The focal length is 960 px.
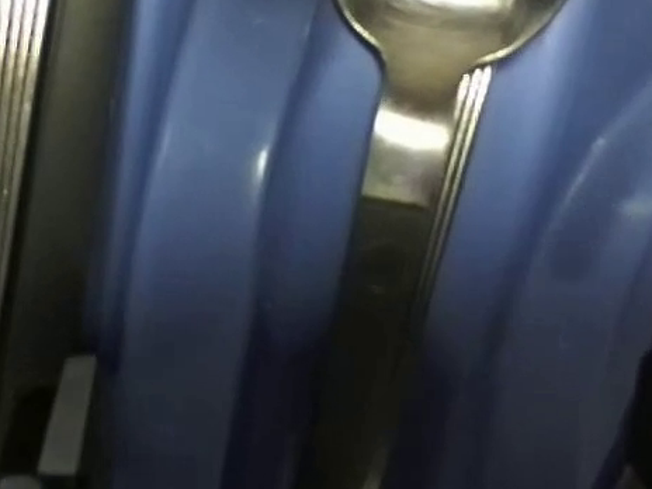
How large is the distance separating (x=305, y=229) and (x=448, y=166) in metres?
0.03

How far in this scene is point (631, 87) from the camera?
154 millimetres

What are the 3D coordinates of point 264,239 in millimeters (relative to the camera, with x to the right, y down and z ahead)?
(-10, -1, 160)

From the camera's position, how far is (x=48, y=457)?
12.1 cm

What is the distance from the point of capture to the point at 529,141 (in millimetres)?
166

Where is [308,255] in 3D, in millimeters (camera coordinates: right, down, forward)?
(-3, 2, 163)

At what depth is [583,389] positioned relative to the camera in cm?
17.9

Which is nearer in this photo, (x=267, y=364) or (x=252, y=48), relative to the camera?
(x=252, y=48)

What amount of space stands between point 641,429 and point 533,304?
0.087 ft

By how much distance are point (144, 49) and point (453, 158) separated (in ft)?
0.18

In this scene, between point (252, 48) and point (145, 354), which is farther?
point (145, 354)

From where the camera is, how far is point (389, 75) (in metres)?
0.16

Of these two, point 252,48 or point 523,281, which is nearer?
point 252,48

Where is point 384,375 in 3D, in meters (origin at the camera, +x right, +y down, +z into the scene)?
(0.010, 0.023, 0.170)

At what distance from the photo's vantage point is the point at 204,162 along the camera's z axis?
0.15 metres

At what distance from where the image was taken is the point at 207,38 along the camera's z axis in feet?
0.45

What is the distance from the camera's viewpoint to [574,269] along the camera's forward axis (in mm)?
172

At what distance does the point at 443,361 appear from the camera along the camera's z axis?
172 mm

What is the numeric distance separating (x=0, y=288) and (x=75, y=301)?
12 millimetres

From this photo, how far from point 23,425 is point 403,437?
7.1cm

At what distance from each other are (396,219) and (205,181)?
0.03 metres
